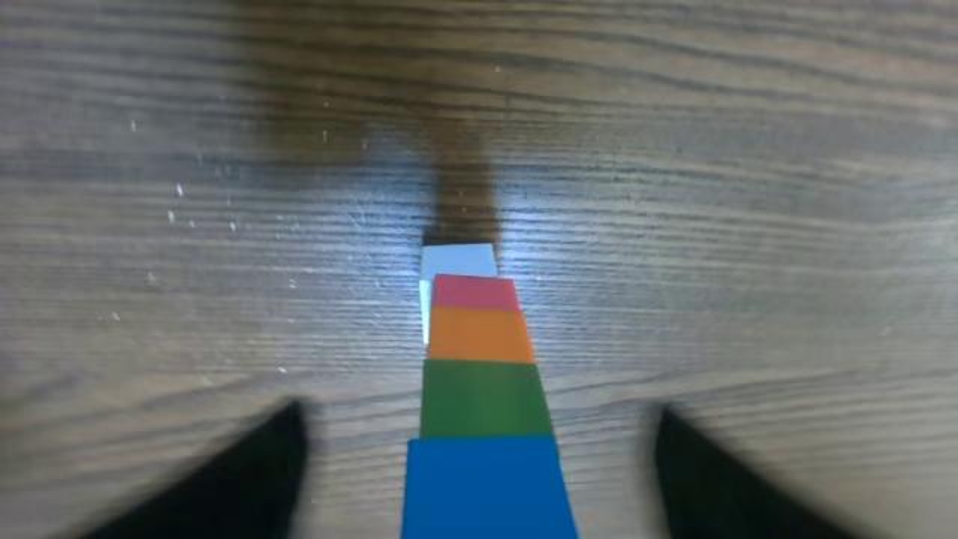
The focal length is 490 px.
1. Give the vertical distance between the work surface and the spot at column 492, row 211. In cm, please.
0.0
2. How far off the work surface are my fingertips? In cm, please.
9.2
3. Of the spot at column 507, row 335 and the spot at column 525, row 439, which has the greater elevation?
spot at column 525, row 439
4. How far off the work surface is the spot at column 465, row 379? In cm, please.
9.0
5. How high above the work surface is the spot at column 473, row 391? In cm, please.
9.3
